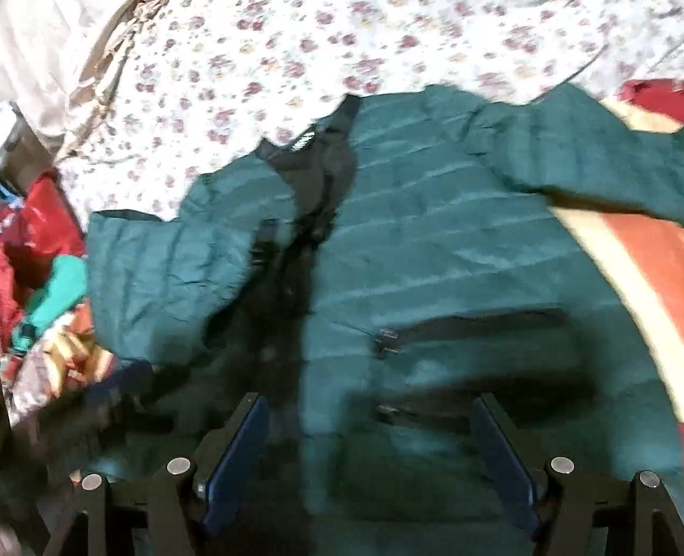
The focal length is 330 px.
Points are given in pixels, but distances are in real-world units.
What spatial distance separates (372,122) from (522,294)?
304mm

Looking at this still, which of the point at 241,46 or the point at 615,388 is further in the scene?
the point at 241,46

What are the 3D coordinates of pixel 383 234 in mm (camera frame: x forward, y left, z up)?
(265, -33, 36)

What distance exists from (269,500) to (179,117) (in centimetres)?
64.1

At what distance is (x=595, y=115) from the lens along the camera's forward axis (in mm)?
232

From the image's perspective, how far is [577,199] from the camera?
0.227m

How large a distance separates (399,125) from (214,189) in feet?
0.924

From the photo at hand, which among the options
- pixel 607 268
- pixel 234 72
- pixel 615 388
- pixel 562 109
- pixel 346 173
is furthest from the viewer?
pixel 234 72

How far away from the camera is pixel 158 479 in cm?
6.0

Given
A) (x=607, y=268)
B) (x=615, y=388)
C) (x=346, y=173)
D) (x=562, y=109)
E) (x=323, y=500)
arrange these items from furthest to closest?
(x=346, y=173)
(x=562, y=109)
(x=607, y=268)
(x=323, y=500)
(x=615, y=388)

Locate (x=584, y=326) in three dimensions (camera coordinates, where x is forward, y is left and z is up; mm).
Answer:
(139, -128, -23)

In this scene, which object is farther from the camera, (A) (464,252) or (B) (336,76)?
(B) (336,76)

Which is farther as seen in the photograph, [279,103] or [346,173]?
[279,103]

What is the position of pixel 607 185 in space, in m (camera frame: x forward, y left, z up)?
(0.208, -0.224, 0.088)

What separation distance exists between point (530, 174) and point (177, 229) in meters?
0.338

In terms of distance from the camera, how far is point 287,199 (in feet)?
1.290

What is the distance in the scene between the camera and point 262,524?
0.139 meters

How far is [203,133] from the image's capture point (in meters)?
0.524

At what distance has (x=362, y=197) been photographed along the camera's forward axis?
0.328m

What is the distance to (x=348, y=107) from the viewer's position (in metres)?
0.399

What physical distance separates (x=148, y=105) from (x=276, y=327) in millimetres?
609

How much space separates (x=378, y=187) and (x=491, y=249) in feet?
0.512

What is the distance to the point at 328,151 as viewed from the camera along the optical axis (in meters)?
0.391
